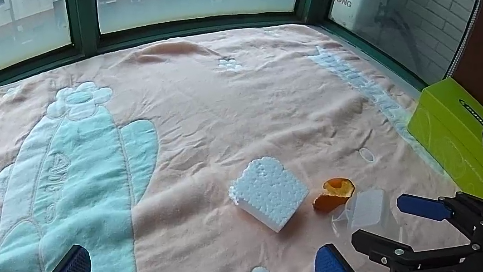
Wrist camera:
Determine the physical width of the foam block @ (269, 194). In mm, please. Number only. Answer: 62
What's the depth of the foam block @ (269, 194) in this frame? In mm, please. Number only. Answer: 248
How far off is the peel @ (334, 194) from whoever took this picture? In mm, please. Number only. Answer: 239
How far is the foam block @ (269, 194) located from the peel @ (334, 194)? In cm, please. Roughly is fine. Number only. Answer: 6
